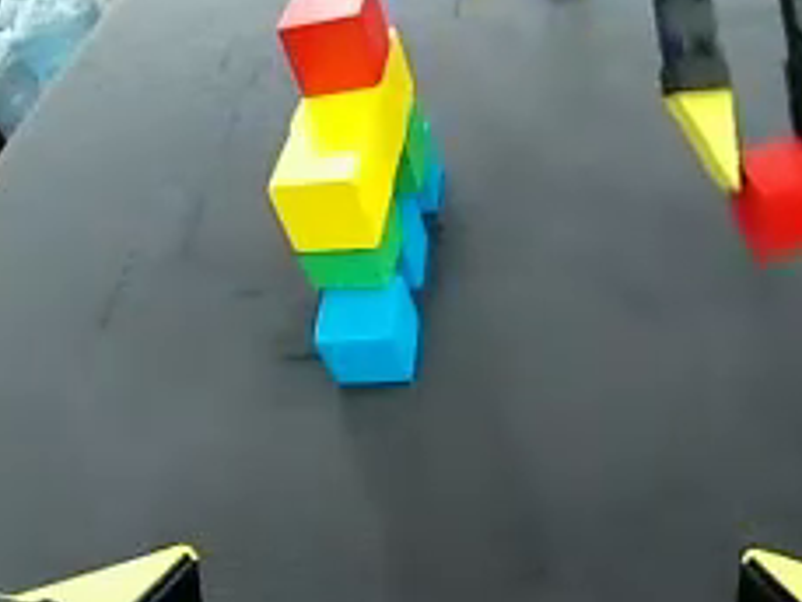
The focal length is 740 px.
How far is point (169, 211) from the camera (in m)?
0.374
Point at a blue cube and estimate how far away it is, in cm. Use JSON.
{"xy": [365, 327], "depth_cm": 25.9}
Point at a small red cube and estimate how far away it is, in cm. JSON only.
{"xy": [786, 204], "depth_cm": 24.6}
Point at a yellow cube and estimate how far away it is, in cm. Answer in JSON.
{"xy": [334, 180], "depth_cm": 22.1}
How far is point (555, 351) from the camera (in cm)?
27.4
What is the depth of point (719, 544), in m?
0.215
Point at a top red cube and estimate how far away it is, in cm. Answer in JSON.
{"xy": [334, 29], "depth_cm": 22.9}
